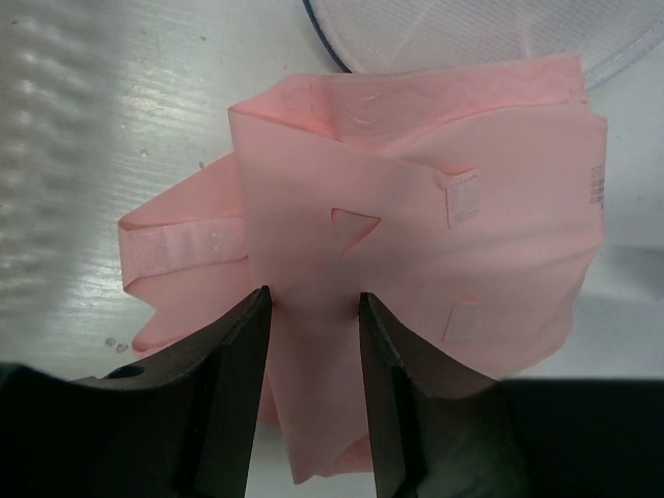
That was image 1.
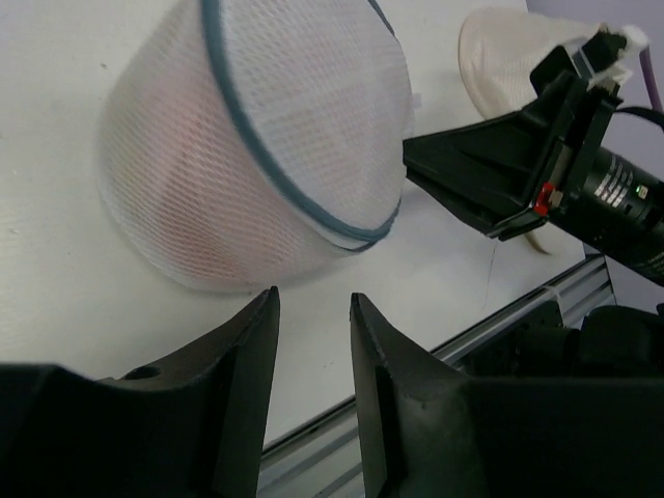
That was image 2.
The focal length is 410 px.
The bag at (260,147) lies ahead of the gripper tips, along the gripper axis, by 0.051 meters.
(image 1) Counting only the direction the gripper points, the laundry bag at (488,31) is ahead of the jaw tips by 0.122 meters.
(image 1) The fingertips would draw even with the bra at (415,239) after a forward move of 0.022 meters.
